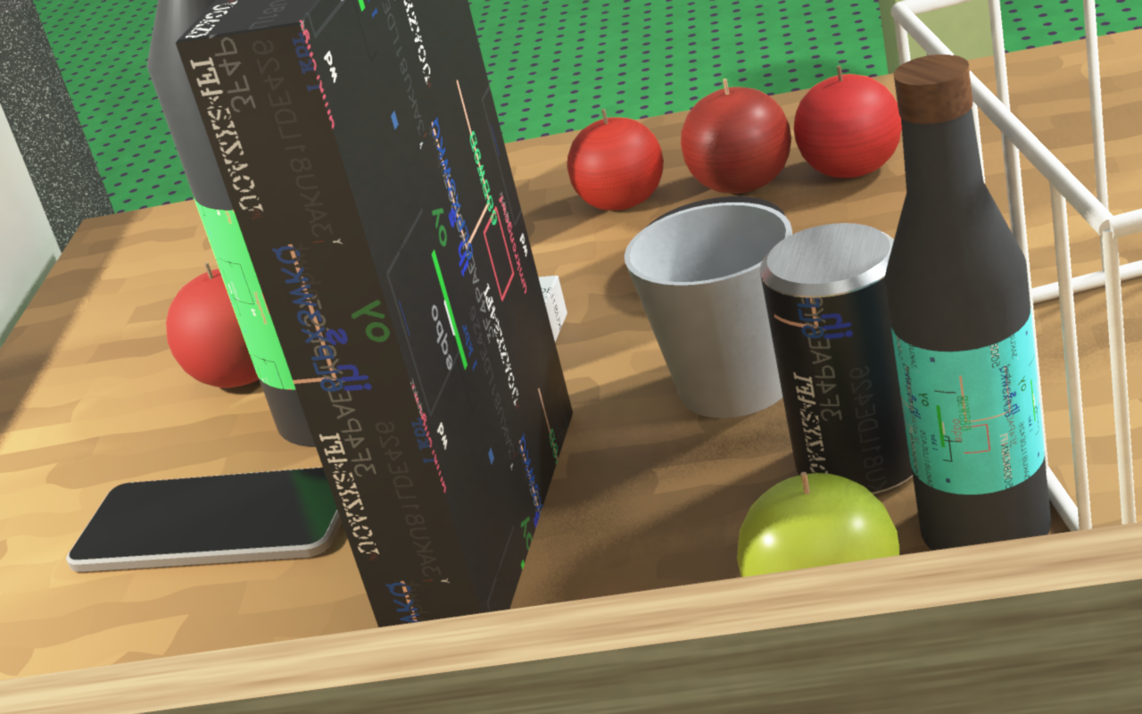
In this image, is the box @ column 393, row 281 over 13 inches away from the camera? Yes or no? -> Yes
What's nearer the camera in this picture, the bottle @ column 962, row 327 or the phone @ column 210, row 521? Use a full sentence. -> When the bottle @ column 962, row 327 and the phone @ column 210, row 521 are compared by distance to the camera, the closer is the bottle.
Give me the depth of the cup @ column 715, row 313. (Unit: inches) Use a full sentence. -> From the viewpoint of this photo, the cup @ column 715, row 313 is 35.4 inches away.
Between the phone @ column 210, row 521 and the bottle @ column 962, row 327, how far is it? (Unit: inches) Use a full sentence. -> The Euclidean distance from the bottle @ column 962, row 327 to the phone @ column 210, row 521 measures 17.1 inches.
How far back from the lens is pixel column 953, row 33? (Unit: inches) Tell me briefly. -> The depth at pixel column 953, row 33 is 88.8 inches.
